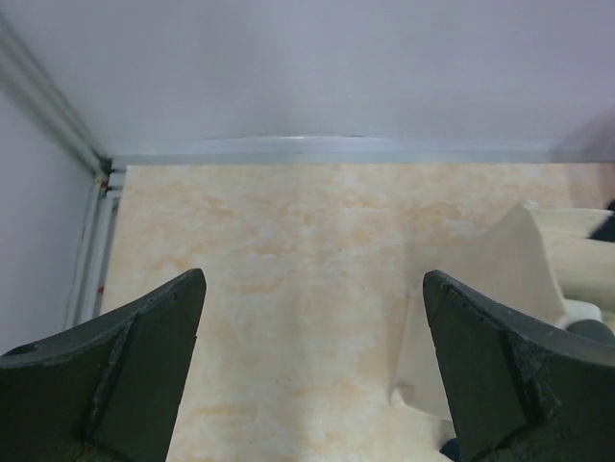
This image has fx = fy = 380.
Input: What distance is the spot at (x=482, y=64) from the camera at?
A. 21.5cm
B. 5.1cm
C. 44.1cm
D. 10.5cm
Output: C.
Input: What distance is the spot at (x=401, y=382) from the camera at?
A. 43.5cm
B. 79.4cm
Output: A.
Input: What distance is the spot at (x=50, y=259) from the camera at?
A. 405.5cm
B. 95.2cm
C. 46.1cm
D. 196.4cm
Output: C.
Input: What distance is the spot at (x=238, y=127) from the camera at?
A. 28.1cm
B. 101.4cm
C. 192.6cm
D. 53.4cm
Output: D.
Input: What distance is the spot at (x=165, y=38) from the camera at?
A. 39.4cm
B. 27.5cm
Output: A.
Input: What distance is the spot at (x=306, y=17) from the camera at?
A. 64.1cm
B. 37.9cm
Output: B.
